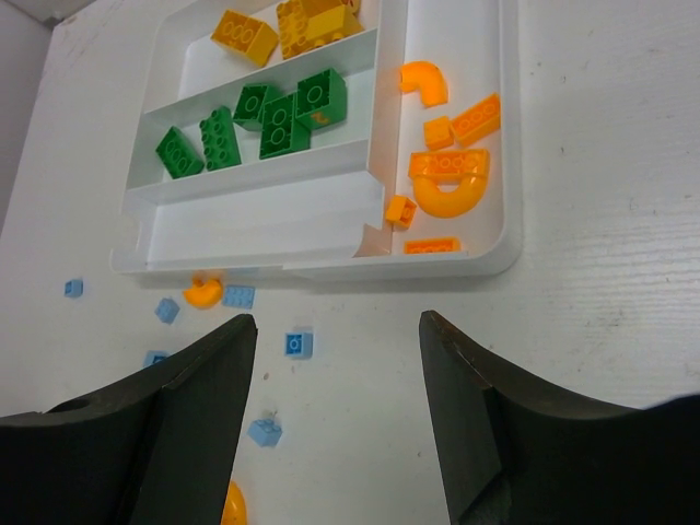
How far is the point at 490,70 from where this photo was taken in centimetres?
26.6

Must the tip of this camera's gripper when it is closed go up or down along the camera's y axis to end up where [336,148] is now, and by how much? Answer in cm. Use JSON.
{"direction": "up", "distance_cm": 9.4}

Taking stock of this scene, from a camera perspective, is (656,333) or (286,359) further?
(286,359)

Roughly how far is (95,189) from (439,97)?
16.38 inches

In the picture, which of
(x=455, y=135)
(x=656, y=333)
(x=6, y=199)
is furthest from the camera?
(x=6, y=199)

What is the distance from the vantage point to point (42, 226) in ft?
1.797

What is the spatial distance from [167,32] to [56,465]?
482 millimetres

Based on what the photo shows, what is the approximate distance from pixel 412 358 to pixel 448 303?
0.039m

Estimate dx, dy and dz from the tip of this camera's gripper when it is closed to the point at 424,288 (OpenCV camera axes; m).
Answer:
(0.049, -0.006, 0.112)

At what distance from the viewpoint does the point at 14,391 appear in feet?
1.620

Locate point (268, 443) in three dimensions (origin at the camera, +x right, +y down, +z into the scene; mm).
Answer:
(-56, 118, 285)

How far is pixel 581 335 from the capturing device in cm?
21.3

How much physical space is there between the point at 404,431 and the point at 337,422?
0.046 m

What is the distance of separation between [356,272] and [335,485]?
0.430ft

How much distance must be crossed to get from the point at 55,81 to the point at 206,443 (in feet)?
2.416

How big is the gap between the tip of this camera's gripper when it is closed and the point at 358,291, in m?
0.136

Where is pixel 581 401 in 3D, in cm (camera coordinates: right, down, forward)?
(3.8, 2.3, 7.2)

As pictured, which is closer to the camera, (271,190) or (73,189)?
(271,190)

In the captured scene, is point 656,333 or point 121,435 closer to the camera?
point 121,435

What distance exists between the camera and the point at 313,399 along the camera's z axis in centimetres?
28.5

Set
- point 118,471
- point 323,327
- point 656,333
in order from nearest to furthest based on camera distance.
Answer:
1. point 118,471
2. point 656,333
3. point 323,327

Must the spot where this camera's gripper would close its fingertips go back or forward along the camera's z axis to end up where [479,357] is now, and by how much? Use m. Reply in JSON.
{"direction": "back", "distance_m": 0.050}

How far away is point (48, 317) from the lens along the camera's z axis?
490 millimetres

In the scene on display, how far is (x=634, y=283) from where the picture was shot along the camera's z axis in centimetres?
20.6

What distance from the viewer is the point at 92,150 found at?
521 millimetres

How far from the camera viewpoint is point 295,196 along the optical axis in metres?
0.327

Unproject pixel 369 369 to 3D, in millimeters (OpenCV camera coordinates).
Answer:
(10, 64, 269)
